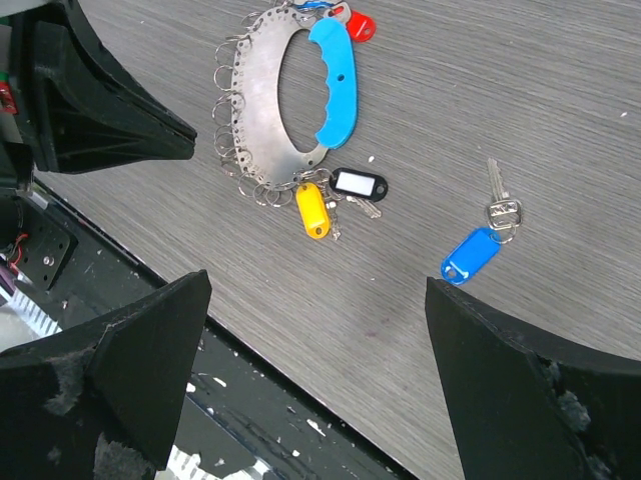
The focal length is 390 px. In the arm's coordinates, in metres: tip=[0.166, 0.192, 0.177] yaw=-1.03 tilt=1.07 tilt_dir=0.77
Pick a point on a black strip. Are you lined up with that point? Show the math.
Black strip: pixel (251, 401)
Where the gripper would land if it went straight down: (399, 293)
Gap right in the image ≈ -0.126 m
Gap up in the image ≈ -0.092 m
Image right, in the arm's axes = (cos(yaw), sin(yaw)) = (cos(-1.03), sin(-1.03)) = (0.515, -0.857)
Image up, in the arm's axes = (-sin(yaw), cos(yaw)) = (0.857, 0.515)
Move = gap right × image right + gap up × image up = -0.126 × (0.515, -0.857) + (-0.092) × (0.857, 0.515) = (-0.144, 0.061) m
Goal = tip + move = (0.166, 0.192) + (-0.144, 0.061) = (0.022, 0.253) m
Length of the move = √((-0.144)² + 0.061²) = 0.156 m
Lined up (within 0.02 m)? 0.156 ≥ 0.02, so no
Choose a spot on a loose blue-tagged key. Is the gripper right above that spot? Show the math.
Loose blue-tagged key: pixel (471, 255)
Where the gripper would land if it went straight down: (399, 293)
Gap right in the image ≈ 0.053 m
Gap up in the image ≈ 0.026 m
Image right, in the arm's axes = (cos(yaw), sin(yaw)) = (cos(-1.03), sin(-1.03)) = (0.515, -0.857)
Image up, in the arm's axes = (-sin(yaw), cos(yaw)) = (0.857, 0.515)
Move = gap right × image right + gap up × image up = 0.053 × (0.515, -0.857) + 0.026 × (0.857, 0.515) = (0.050, -0.032) m
Goal = tip + move = (0.166, 0.192) + (0.050, -0.032) = (0.216, 0.160) m
Length of the move = √(0.050² + (-0.032)²) = 0.059 m
Lined up (within 0.02 m)? 0.059 ≥ 0.02, so no
